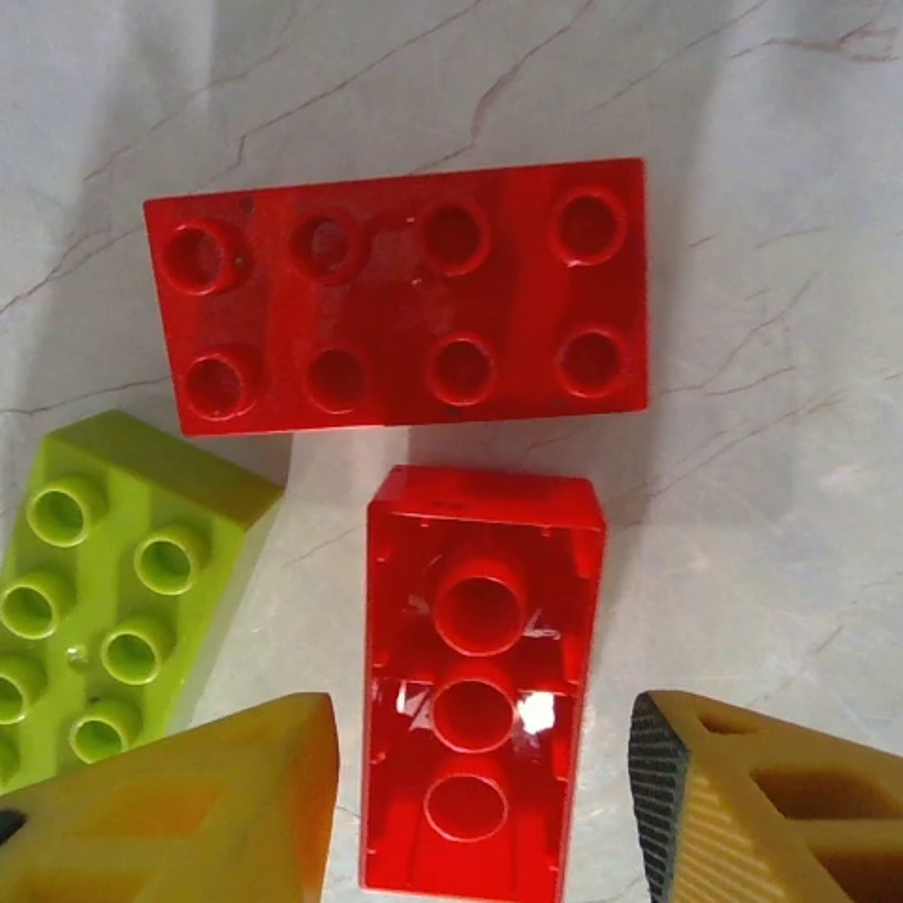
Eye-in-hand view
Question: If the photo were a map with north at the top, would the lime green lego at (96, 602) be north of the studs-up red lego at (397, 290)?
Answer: No.

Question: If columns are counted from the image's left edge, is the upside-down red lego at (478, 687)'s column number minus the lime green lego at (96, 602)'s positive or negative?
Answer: Positive.

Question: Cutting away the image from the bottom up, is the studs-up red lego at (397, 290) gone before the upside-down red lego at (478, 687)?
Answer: No.

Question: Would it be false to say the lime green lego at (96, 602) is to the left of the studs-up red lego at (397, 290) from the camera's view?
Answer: No.

